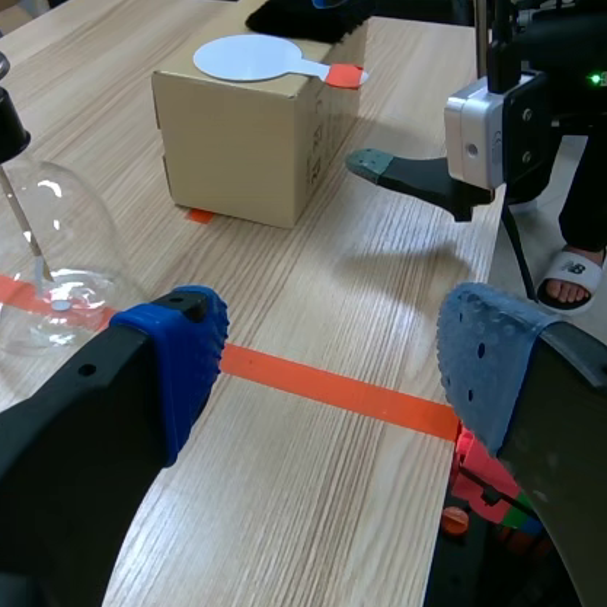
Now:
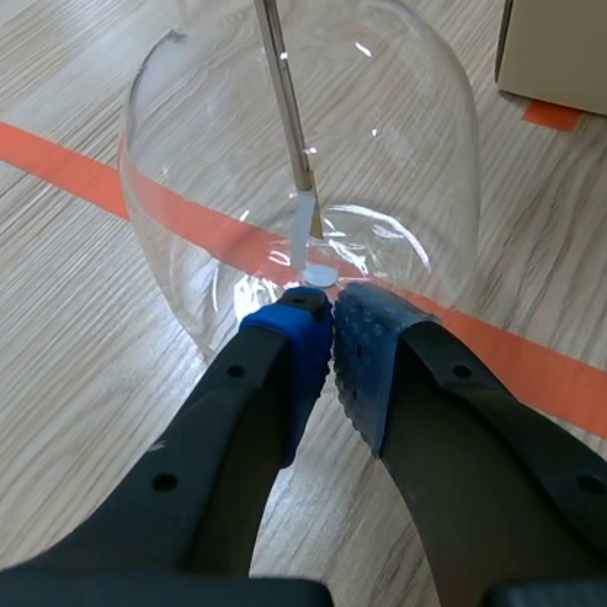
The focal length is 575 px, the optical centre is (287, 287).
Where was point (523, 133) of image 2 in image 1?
[183, 225]
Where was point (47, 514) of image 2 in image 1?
out of view
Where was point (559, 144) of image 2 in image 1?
[200, 230]
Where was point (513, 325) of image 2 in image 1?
hidden
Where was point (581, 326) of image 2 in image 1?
hidden
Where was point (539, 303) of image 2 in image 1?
hidden
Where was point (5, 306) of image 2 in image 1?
out of view
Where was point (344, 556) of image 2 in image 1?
hidden
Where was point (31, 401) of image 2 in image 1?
out of view
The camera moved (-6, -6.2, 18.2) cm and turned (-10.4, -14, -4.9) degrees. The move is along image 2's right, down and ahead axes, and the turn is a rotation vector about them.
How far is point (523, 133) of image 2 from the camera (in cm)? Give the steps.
Match in image 1: (183, 225)
Lens distortion: small
Without the rotation = (183, 225) rotated by (10.4, 14, 4.9) degrees = (334, 114)
Shift in x = 334 - 523 = -189 px
Pixels from centre = 334 - 287 = 47 px
Depth = (focal length * move right - pixels from centre * move ahead) / shift = (575 * (-6) - 47 * 18.2) / (-189) = (-3450 - 855.4) / (-189) = -4305.4 / (-189) = 22.8 cm
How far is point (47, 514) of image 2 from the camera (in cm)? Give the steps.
Match in image 1: out of view, so can't triangulate
Estimated depth ≈ 16.5 cm
